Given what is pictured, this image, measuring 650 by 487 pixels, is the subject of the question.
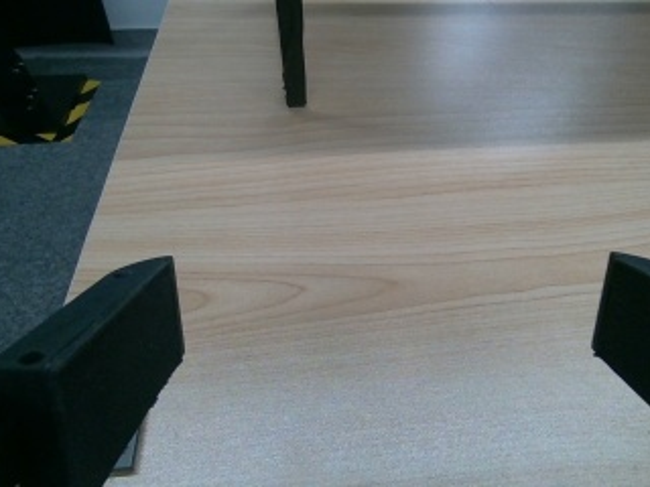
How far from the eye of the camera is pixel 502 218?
26.1 cm

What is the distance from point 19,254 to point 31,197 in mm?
222

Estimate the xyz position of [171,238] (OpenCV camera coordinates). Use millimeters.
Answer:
(-84, -3, 245)

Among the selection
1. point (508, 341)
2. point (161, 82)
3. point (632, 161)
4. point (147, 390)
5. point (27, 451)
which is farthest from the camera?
point (161, 82)

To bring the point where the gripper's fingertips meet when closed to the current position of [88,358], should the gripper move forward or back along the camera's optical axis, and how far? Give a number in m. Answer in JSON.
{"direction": "back", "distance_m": 0.049}

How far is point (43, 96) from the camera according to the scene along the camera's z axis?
1.62 metres

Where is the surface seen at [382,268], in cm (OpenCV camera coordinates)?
(3.1, 1.4, 23.4)

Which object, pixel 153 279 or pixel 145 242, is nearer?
pixel 153 279

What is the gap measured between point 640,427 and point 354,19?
426mm

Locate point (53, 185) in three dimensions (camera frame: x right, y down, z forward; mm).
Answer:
(-807, -173, 1328)

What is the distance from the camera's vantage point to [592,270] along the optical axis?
235 mm

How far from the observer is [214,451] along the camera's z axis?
17.2cm

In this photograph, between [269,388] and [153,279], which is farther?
[269,388]

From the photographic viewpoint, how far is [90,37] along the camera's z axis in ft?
5.71

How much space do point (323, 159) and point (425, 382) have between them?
16.2cm

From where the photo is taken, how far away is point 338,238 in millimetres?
247

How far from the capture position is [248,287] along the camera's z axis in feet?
0.73

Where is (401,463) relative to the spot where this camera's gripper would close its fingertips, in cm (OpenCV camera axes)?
(1.5, 7.9, 5.7)

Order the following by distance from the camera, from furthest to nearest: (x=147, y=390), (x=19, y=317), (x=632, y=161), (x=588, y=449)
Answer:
(x=19, y=317)
(x=632, y=161)
(x=588, y=449)
(x=147, y=390)

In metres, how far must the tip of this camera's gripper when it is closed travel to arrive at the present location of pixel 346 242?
0.13

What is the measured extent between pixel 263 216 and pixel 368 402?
0.12m

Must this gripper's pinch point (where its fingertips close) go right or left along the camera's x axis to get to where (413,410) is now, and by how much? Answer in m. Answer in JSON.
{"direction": "right", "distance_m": 0.023}

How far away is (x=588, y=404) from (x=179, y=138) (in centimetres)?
28.4

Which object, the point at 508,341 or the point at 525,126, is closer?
the point at 508,341

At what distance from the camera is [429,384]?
0.19 m

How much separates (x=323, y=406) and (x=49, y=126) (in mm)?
1674

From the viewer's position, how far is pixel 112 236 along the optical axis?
0.805 feet
